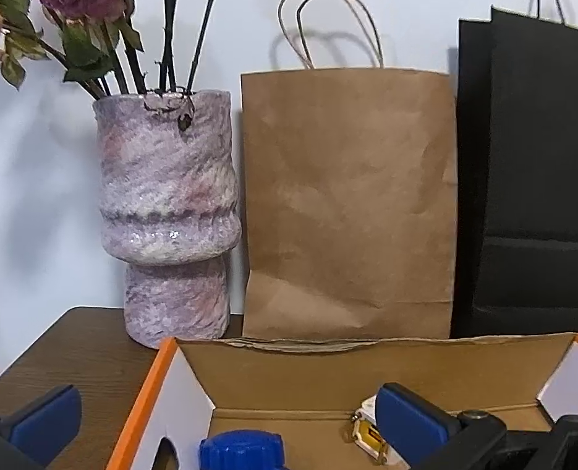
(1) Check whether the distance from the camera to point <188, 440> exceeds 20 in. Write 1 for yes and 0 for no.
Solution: 0
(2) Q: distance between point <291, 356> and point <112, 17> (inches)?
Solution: 10.9 in
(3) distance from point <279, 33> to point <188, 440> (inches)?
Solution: 15.1 in
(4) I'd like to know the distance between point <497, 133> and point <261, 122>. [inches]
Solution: 8.5 in
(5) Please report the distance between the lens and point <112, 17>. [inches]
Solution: 11.4 in
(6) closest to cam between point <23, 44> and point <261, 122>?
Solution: Point <23, 44>
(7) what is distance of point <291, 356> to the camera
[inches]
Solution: 12.4 in
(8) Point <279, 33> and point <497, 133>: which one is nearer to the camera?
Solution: Point <497, 133>
